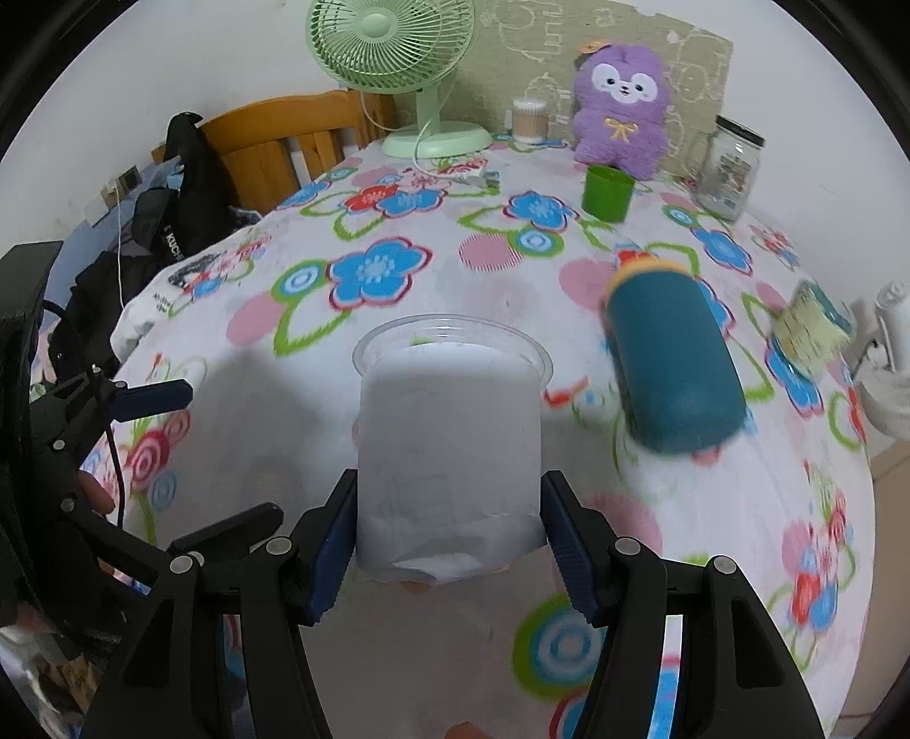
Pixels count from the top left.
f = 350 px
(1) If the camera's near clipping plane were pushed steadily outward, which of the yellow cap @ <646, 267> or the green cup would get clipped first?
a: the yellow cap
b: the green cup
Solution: a
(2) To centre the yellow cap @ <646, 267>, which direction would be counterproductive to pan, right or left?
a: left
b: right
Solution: a
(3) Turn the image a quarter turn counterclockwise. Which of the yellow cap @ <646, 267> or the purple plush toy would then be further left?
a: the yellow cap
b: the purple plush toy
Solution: b
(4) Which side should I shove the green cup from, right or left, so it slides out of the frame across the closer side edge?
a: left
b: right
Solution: a
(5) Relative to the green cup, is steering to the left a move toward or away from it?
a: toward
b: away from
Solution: b
